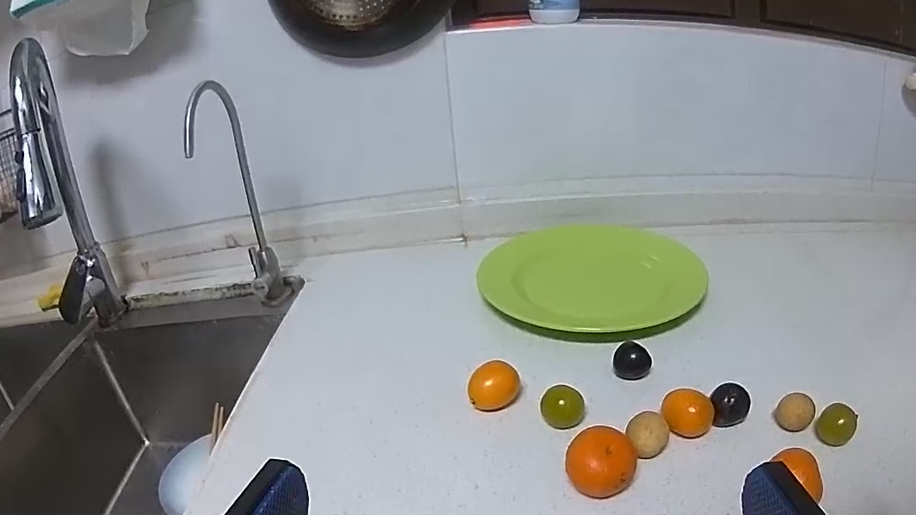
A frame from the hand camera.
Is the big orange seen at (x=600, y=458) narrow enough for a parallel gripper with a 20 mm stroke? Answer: no
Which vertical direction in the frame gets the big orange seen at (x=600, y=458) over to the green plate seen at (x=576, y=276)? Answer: up
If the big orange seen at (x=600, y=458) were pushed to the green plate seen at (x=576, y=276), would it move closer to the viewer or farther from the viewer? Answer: farther
